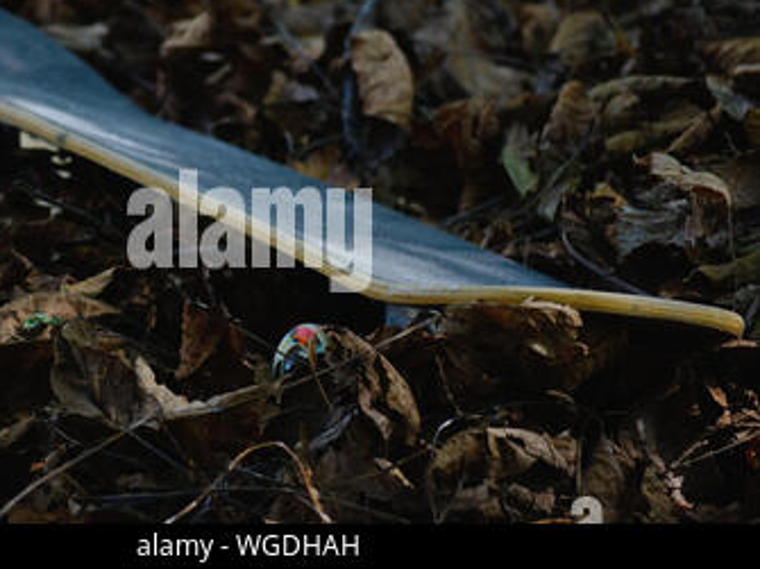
please estimate depth for the twig seen at (348,48)
Round it. Tell me briefly. It's roughly 1.4 metres from the lens.
